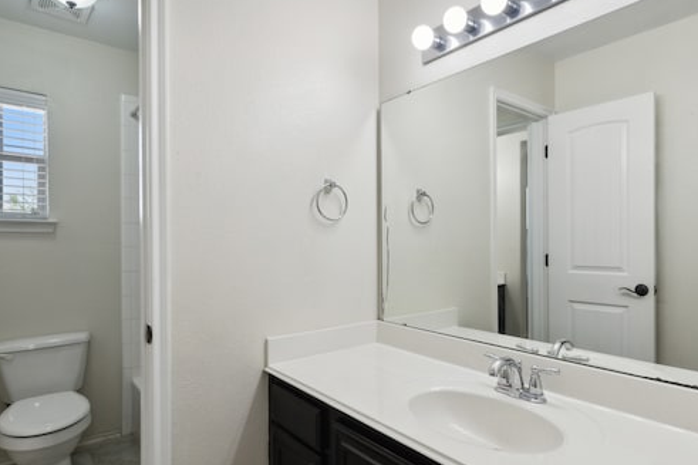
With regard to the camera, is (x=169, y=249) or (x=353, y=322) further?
(x=353, y=322)

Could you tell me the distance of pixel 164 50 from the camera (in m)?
1.31

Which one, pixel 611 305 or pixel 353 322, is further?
pixel 353 322

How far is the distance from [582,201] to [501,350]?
521 millimetres

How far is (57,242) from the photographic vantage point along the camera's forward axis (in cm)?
242

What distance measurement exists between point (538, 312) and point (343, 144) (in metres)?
0.97

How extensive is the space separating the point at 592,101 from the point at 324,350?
47.9 inches

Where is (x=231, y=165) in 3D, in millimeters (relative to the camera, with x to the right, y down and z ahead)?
(-399, -224, 1426)

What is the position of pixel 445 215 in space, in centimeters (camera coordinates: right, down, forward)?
(37, -6, 158)

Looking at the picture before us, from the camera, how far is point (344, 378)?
4.26ft

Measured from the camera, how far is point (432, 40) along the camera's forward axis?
1530mm

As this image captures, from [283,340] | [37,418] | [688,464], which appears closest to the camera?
[688,464]

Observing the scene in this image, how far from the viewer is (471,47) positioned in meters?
1.47

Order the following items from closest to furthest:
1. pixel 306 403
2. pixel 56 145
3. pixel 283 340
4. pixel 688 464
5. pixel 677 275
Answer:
1. pixel 688 464
2. pixel 677 275
3. pixel 306 403
4. pixel 283 340
5. pixel 56 145

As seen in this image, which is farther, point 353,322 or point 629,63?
point 353,322

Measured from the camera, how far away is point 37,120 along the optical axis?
7.92ft

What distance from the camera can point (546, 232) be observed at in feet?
4.14

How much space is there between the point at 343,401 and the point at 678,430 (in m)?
0.80

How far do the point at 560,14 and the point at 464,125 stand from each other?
17.0 inches

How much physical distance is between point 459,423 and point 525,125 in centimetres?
94

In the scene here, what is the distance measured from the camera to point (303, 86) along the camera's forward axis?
1.60 metres

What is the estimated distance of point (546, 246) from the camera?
126cm

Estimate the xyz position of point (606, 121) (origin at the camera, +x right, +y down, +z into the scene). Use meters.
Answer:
(0.70, -0.30, 1.12)
